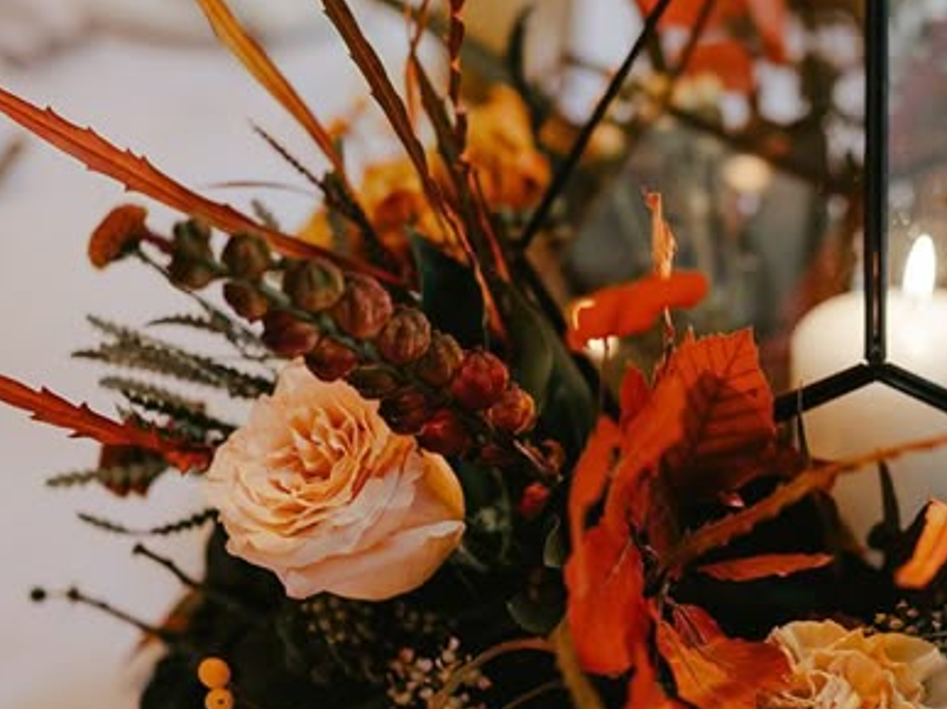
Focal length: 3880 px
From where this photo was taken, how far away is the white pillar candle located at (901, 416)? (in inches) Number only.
44.5
